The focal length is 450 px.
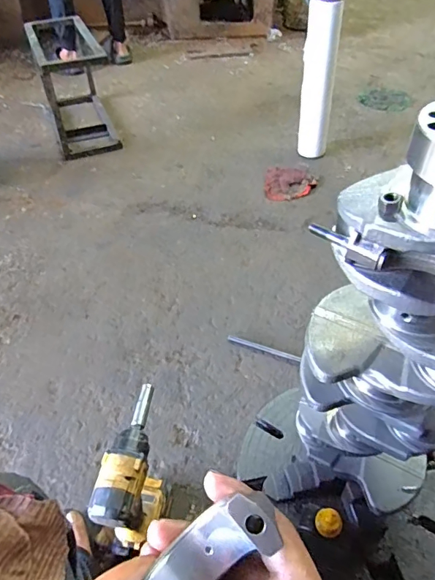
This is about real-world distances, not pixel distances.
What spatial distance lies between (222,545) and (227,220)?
1.227 m

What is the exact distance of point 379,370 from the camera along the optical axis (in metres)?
0.401

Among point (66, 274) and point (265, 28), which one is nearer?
point (66, 274)

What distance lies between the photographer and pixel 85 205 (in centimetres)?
144.8

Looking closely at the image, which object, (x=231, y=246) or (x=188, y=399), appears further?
(x=231, y=246)

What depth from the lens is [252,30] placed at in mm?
2555

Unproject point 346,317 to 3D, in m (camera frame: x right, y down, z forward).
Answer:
(0.126, 0.026, 0.437)

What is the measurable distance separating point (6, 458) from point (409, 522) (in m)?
0.733

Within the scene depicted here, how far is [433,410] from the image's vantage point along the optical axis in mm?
420

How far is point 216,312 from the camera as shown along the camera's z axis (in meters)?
1.129

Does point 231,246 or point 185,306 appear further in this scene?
point 231,246

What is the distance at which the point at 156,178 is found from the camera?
155.9 centimetres

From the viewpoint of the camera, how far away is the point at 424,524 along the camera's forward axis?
0.579 meters

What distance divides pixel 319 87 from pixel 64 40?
1.396 m

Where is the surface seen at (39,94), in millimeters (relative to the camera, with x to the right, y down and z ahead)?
(-850, -929, 2109)

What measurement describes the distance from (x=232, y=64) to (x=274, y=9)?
0.518 meters

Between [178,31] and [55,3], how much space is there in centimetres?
69.3

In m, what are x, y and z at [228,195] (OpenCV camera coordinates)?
(0.037, -0.314, 1.487)

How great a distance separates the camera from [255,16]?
8.125 feet

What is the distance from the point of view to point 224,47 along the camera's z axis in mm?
2477

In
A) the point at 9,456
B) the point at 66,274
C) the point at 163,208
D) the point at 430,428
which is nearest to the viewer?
the point at 430,428

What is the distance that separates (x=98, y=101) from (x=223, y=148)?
712 mm

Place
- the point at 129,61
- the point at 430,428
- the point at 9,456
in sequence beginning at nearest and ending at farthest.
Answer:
1. the point at 430,428
2. the point at 9,456
3. the point at 129,61
